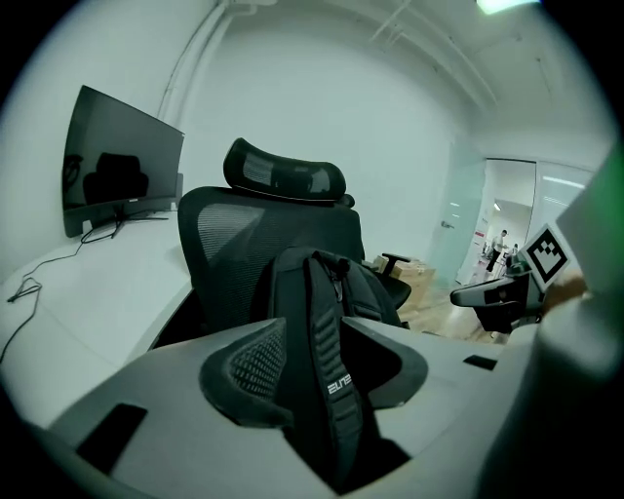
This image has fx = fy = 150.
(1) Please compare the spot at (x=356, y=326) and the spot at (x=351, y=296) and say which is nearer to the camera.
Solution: The spot at (x=356, y=326).
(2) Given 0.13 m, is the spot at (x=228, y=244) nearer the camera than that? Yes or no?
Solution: No.
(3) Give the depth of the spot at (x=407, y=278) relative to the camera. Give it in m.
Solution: About 1.50 m.
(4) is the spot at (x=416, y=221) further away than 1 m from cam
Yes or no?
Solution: Yes.
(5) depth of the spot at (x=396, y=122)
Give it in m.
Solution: About 1.23 m.
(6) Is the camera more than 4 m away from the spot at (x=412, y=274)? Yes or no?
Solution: No.
